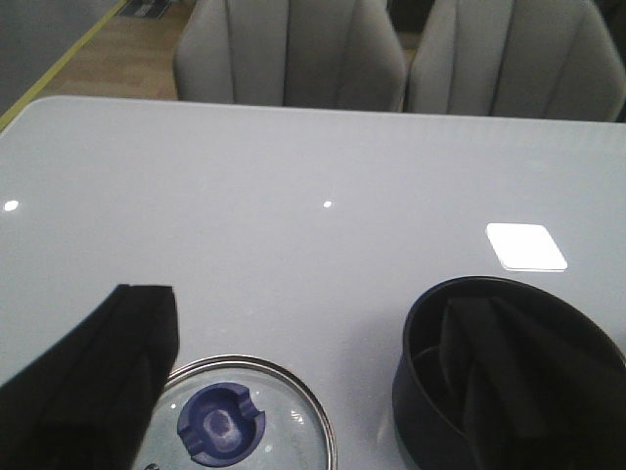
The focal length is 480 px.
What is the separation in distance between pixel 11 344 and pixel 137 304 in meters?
0.434

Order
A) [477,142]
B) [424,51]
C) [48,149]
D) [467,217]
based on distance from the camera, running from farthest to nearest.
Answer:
[424,51], [477,142], [48,149], [467,217]

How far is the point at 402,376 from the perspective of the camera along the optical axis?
370 millimetres

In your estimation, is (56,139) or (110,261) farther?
(56,139)

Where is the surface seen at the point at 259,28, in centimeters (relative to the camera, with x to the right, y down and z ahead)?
(-11.9, -40.5, 106.1)

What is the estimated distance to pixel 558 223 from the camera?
0.650 metres

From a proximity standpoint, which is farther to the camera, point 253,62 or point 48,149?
point 253,62

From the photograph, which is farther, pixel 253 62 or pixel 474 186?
pixel 253 62

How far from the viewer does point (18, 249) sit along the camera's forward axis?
1.766 ft

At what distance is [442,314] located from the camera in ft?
1.422

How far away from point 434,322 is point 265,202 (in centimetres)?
29.1

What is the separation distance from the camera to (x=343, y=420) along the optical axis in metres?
0.405

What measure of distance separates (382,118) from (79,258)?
0.543 m

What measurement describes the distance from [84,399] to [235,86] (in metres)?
1.076

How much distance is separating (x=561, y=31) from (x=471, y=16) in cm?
20.5

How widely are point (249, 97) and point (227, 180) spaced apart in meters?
0.497

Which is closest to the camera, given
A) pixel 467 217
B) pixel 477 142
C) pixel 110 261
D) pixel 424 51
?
pixel 110 261

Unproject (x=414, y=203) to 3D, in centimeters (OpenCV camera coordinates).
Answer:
(13.9, -1.4, 66.4)

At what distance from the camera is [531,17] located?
1096 mm

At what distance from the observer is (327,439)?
38.8 centimetres

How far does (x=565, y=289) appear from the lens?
553mm

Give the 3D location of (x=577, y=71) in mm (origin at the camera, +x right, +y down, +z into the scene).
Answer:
(591, -316, 1084)

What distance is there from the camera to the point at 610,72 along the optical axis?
1.043 metres
